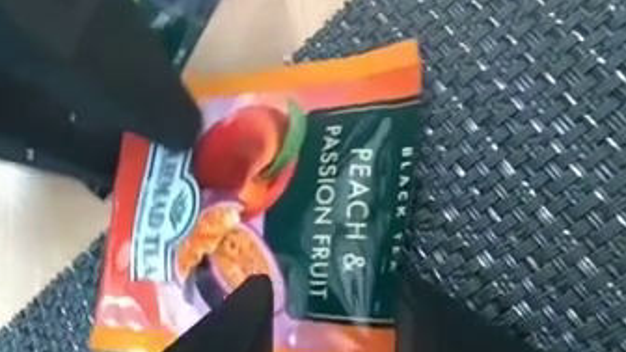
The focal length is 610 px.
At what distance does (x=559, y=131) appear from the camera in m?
0.10

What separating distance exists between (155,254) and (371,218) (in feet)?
0.17

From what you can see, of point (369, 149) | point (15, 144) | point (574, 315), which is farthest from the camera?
point (15, 144)

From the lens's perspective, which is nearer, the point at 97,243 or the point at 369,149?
the point at 369,149

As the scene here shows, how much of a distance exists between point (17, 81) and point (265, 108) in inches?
2.33

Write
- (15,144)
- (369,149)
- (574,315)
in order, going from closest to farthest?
(574,315), (369,149), (15,144)

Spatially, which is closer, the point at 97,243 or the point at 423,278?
the point at 423,278

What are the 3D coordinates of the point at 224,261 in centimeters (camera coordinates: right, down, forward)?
(-1.8, 1.7, 12.2)

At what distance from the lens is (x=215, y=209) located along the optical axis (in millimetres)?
127

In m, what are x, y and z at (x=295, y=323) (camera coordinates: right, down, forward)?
(-0.003, 0.027, 0.112)

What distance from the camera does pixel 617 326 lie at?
0.288 feet

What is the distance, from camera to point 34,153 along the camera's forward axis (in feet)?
0.46

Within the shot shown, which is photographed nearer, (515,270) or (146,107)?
(515,270)

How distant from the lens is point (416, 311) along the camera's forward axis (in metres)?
0.10

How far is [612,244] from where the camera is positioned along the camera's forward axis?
9.1cm

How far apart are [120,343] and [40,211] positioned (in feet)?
0.16

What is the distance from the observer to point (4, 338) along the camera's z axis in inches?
6.12

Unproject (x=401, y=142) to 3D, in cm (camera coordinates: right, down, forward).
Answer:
(1.6, -0.6, 11.1)

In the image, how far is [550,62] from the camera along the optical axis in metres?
0.10

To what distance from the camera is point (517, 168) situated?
0.10 m

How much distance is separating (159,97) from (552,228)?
83mm
